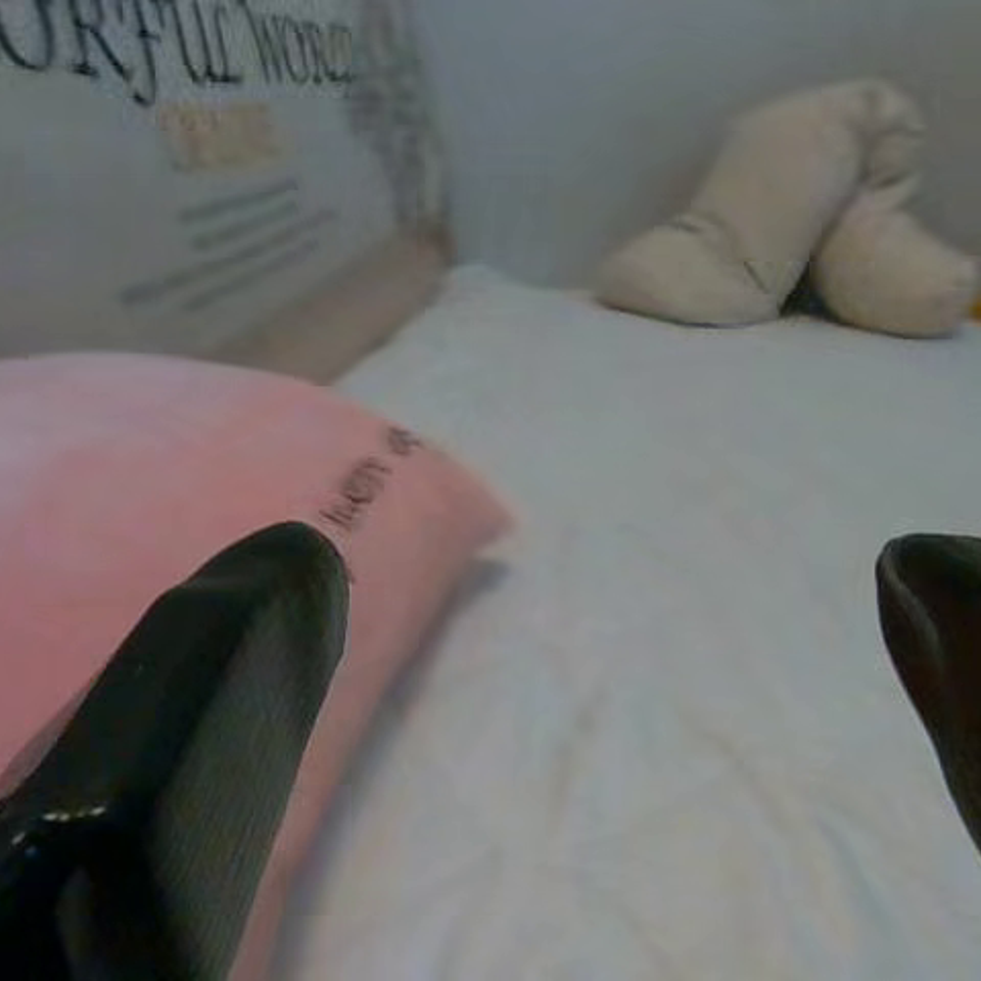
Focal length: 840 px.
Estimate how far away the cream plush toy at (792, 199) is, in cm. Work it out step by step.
Real size ≈ 24.1 cm
Endpoints: (787, 294), (798, 94)
Apparent size = √((798 - 787)² + (294 - 94)²) = 200 px
Depth = focal length × real size / apparent size = 840 × 24.1 / 200 = 101.2 cm
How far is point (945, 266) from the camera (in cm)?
100.1
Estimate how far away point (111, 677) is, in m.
0.067
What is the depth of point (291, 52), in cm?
77.5
